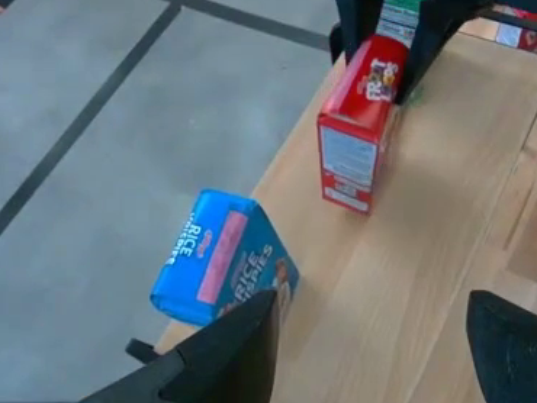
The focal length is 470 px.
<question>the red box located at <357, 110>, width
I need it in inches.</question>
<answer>about 1.7 inches</answer>
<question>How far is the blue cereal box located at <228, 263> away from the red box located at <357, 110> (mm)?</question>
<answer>about 116 millimeters</answer>
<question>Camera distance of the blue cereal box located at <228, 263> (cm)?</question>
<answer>about 26.1 centimeters</answer>
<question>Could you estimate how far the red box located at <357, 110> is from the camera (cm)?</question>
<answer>about 27.8 centimeters</answer>
